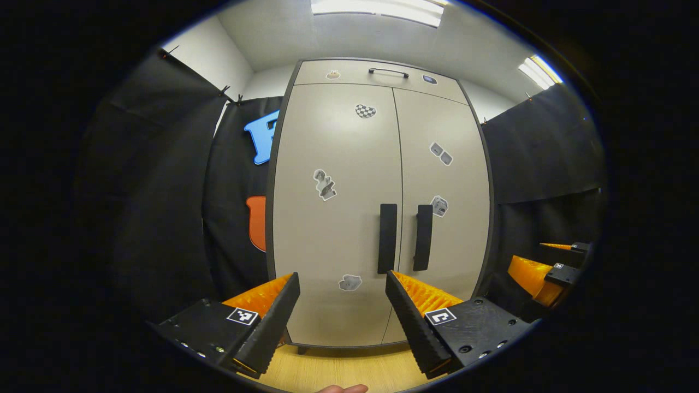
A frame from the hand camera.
**Question:** 62 cm — is the spot at pixel x=302, y=174 closer than that to the camera? Yes or no?
**Answer:** Yes.

**Question:** So how far away from us is the spot at pixel x=379, y=269 in this picture? Answer in a sentence.
**Answer:** The camera depth at the spot at pixel x=379, y=269 is 28.2 cm.

**Question:** How far are the spot at pixel x=285, y=150 and the spot at pixel x=322, y=182 from each other? Answer in a sentence.
**Answer:** A straight line from the spot at pixel x=285, y=150 to the spot at pixel x=322, y=182 would be 10.4 cm long.

**Question:** What depth would a depth sensor at the camera report for the spot at pixel x=322, y=182? Answer in a sentence.
**Answer:** The distance from the camera to the spot at pixel x=322, y=182 is 31.3 cm.

**Question:** Is the spot at pixel x=293, y=156 less than 13 cm from the camera? Yes or no?
**Answer:** No.

**Question:** The spot at pixel x=309, y=226 — depth? Tell me briefly.
**Answer:** The depth of the spot at pixel x=309, y=226 is 30.7 cm.

